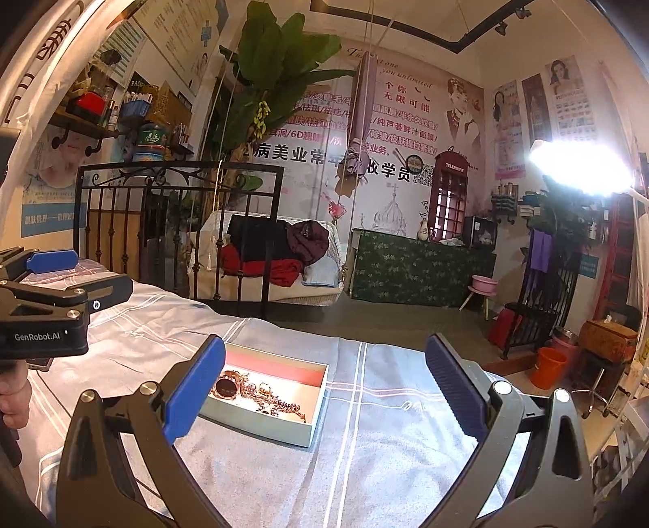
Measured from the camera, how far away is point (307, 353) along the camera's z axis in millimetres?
524

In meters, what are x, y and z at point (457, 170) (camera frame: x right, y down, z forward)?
(1.802, -1.244, 2.868)

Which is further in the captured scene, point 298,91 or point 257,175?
point 257,175

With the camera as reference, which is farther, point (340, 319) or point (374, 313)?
point (374, 313)

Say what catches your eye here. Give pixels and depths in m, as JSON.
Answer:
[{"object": "tray", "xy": [260, 427], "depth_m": 0.267}, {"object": "watch", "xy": [226, 387], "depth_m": 0.339}]

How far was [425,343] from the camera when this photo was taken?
1753mm

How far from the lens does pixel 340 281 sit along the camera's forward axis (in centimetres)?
174.5

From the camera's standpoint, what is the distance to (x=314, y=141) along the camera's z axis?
8.895 ft

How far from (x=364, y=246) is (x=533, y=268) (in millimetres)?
1671

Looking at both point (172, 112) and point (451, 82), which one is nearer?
point (172, 112)

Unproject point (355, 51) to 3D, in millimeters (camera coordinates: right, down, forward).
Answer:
(433, -2893, 2498)

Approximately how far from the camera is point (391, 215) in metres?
2.956

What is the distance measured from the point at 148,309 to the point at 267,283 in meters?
0.606

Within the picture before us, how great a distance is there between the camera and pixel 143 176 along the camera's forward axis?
102.1 cm

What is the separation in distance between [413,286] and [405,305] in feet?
0.772

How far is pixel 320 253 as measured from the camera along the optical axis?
1969 mm

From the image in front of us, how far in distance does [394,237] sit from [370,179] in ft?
2.634

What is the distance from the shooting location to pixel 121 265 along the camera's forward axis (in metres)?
1.020
